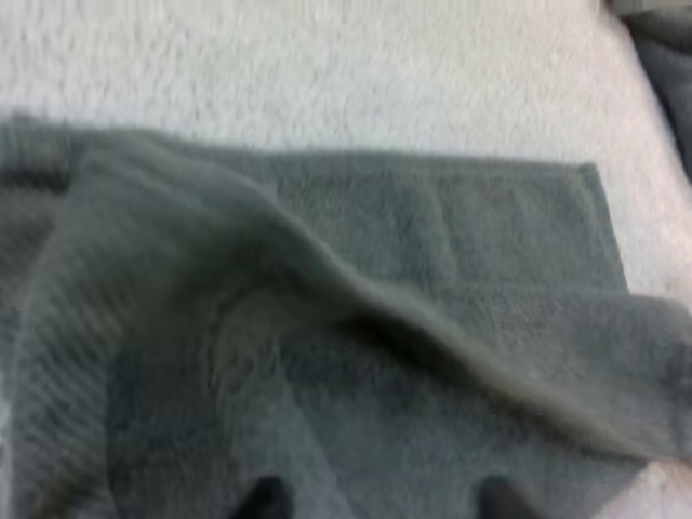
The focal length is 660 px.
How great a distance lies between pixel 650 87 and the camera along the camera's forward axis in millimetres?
408

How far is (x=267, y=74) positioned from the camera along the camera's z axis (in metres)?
0.189

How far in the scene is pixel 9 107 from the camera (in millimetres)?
137

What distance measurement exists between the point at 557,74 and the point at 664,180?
11.9 cm

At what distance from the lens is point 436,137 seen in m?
0.241

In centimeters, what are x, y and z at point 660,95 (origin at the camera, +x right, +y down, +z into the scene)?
(18.8, -11.0, 41.6)

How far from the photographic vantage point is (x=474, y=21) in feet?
0.901

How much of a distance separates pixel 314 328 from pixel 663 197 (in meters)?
0.321

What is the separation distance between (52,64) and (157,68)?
0.026 meters

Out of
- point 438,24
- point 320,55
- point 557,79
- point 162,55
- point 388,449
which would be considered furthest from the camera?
point 557,79

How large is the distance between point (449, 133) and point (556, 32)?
0.121 m

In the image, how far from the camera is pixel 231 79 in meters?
0.179

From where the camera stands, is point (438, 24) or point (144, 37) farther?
point (438, 24)

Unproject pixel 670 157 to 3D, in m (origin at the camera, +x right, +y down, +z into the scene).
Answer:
(0.191, -0.070, 0.408)

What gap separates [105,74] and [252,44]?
0.156ft

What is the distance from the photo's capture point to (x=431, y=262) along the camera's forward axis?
0.503 ft

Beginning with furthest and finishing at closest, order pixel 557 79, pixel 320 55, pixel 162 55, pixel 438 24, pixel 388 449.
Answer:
1. pixel 557 79
2. pixel 438 24
3. pixel 320 55
4. pixel 162 55
5. pixel 388 449

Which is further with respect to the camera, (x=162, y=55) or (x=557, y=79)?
(x=557, y=79)

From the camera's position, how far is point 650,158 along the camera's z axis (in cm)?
38.3

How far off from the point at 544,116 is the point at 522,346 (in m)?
0.165

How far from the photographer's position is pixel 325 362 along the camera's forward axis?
0.131 m

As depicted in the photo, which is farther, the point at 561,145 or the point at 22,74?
the point at 561,145

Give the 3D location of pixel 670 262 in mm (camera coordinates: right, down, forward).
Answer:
(175, -5, 374)
